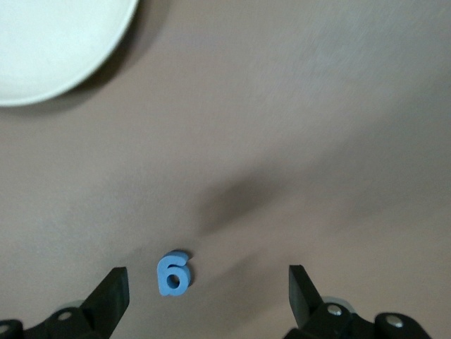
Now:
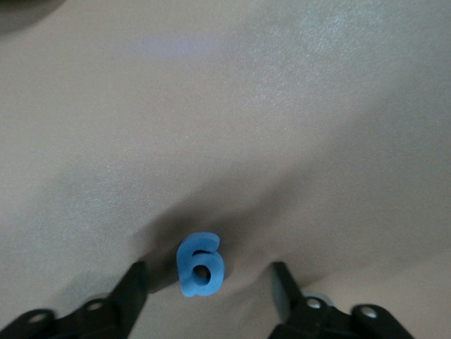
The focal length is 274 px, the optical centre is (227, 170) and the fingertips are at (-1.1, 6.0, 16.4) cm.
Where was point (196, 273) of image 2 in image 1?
[170, 279]
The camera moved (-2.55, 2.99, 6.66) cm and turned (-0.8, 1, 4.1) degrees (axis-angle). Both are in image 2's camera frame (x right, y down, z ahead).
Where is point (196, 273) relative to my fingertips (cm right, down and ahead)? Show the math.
In image 1: (170, 279)
Lens distortion: small
Without the rotation = (170, 279) rotated by (0.8, -1, -4.1) degrees = (173, 279)
Shift in x = 173 - 196 = -23 px
Pixels from centre = 173 - 227 = -54 px
Depth = (focal length * move right - pixels from centre * move ahead) / shift = (274 * (-2.55) - (-54) * 6.66) / (-23) = (-698.7 - (-359.64)) / (-23) = -339.06 / (-23) = 14.7 cm
Right of the camera = (x - centre x) * depth / focal length = (196 - 227) * 14.7 / 274 = -1.7 cm
Down from the camera = (y - centre y) * depth / focal length = (273 - 170) * 14.7 / 274 = 5.5 cm
From the fingertips = (right, down, depth) - fingertips = (-1.7, 5.5, 14.7) - (-1.1, 6.0, 16.4) = (-0.6, -0.5, -1.7) cm
Would the fingertips close on that exact spot? yes
